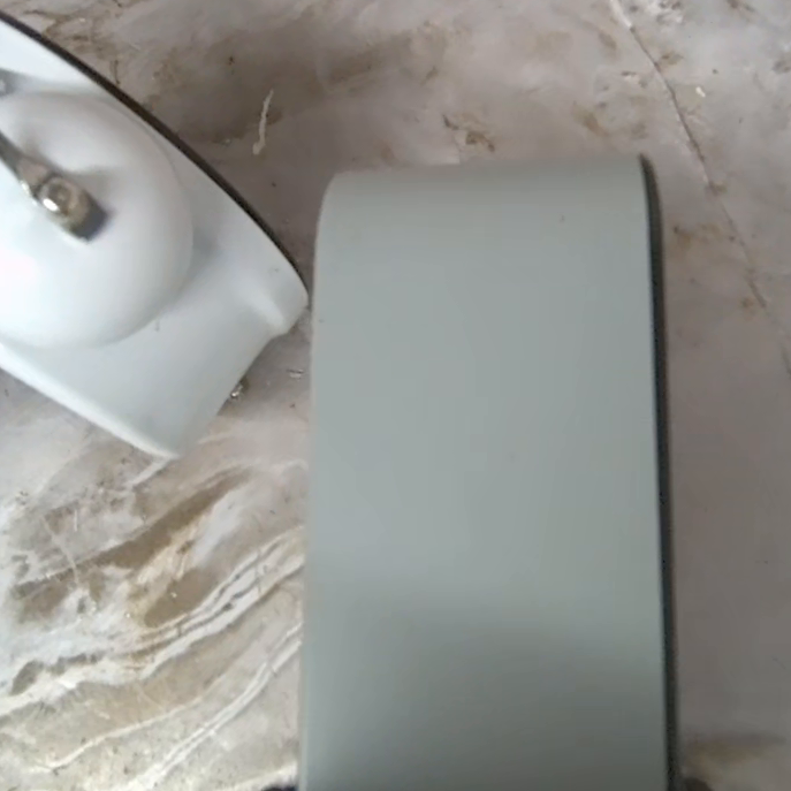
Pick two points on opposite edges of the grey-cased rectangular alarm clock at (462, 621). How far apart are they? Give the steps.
Actual size ≈ 4.0 cm
Edges: (304, 625), (667, 618)
Size in the image = sqrt((667 - 304)^2 + (625 - 618)^2) = 363 px
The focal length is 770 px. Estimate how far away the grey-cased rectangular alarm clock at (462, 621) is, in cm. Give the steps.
Distance from the camera = focal length * actual size / size in the image = 770 * 4.0 / 363 = 8.5 cm
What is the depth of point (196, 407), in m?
0.152
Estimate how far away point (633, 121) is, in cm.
20.7
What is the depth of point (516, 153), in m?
0.207
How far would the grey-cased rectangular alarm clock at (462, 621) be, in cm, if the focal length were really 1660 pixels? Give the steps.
Distance from the camera = focal length * actual size / size in the image = 1660 * 4.0 / 363 = 18.3 cm
